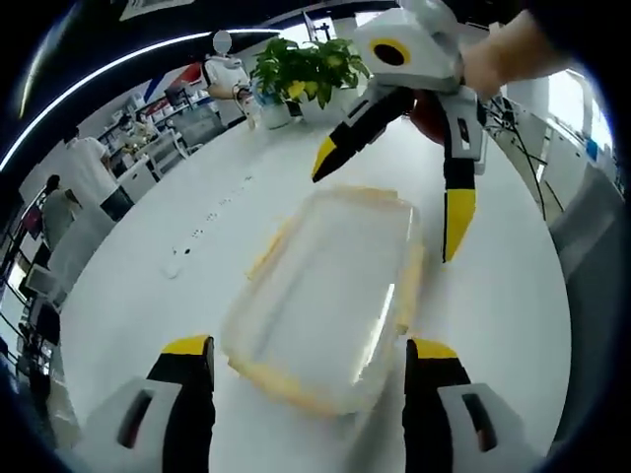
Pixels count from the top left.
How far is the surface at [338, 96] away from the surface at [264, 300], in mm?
596 mm
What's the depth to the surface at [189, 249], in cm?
31 cm
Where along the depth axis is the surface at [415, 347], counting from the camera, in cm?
9 cm
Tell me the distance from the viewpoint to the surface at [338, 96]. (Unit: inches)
20 in
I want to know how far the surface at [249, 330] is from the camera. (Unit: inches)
8 in
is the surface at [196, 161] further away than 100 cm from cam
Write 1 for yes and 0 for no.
0
